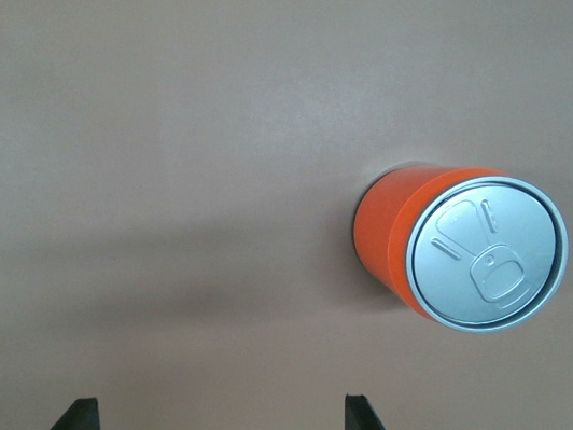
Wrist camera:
<question>Depth to the can at (466,243), please.
1: 16.6 inches
2: 10.7 inches</question>
<answer>1</answer>
<question>For alignment with the can at (466,243), would you move the gripper left or right?
1: left
2: right</question>
<answer>2</answer>
<question>Given the wrist camera frame, should the end effector be moved up or down to point directly at the can at (466,243)?
1: down
2: up</question>
<answer>2</answer>
